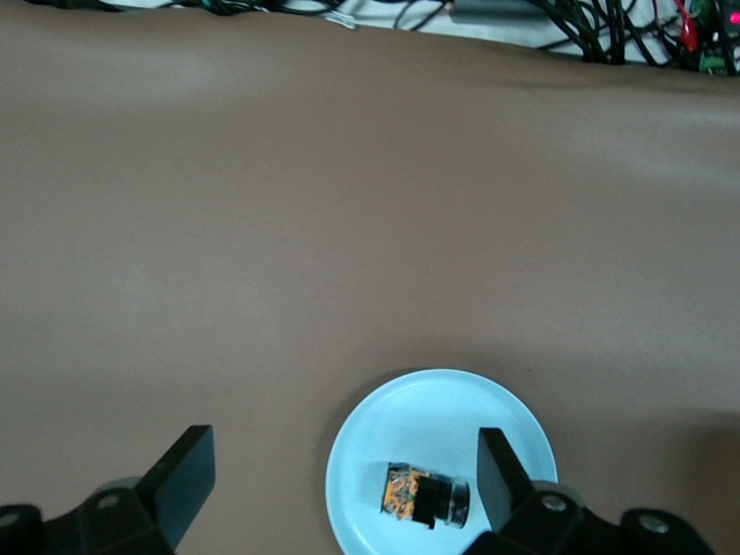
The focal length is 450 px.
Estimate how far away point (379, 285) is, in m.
0.393
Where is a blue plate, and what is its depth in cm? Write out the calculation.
Pixel: (422, 419)
Edges: (336, 533), (515, 397)
Apparent span = sqrt((515 - 336)^2 + (533 - 397)^2) = 225 px
True span ≈ 18.1 cm
Depth = focal length * true span / apparent span = 450 * 18.1 / 225 = 36.2 cm
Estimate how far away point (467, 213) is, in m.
0.401
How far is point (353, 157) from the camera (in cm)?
40.5
